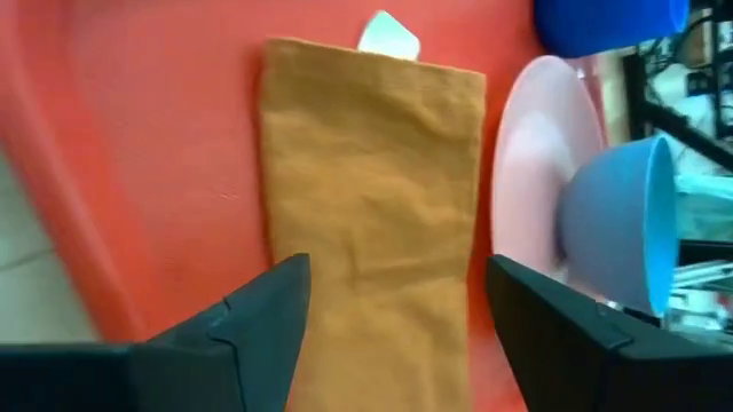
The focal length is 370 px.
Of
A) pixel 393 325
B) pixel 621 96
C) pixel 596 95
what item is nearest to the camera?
pixel 393 325

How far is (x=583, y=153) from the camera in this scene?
361mm

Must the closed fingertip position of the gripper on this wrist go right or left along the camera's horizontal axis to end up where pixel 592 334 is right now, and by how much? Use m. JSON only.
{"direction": "right", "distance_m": 0.029}

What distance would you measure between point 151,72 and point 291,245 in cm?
7.7

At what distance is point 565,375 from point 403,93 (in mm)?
135

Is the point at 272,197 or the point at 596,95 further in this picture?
the point at 596,95

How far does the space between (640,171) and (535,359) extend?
0.235 m

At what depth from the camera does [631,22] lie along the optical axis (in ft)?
0.892

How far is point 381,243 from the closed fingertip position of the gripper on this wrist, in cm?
7.1

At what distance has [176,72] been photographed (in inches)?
4.98

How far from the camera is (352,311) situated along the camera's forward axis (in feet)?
0.564

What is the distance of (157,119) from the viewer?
122mm

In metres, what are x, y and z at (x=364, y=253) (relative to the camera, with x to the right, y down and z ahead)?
(-0.002, 0.021, 0.174)

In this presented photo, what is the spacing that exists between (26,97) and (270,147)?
70 millimetres

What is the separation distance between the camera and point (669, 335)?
0.062 meters

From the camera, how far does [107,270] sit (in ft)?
0.371

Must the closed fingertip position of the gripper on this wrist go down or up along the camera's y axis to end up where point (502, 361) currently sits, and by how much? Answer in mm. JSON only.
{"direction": "down", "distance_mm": 93}

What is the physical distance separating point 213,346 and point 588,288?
33.0 centimetres

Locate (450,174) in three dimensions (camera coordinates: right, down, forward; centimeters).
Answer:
(4.4, -1.9, 20.3)

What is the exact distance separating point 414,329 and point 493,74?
18.8 cm

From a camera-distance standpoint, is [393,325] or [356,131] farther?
[393,325]

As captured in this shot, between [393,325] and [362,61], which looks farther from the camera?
[393,325]

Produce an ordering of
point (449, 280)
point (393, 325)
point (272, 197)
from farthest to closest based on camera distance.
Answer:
point (449, 280), point (393, 325), point (272, 197)

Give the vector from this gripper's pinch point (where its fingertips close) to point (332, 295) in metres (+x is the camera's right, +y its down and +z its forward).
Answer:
(-0.026, 0.019, 0.054)

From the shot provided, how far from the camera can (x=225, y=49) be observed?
13.8cm

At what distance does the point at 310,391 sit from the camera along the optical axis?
0.522ft

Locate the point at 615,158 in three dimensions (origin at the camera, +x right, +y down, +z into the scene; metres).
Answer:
(0.183, -0.038, 0.273)
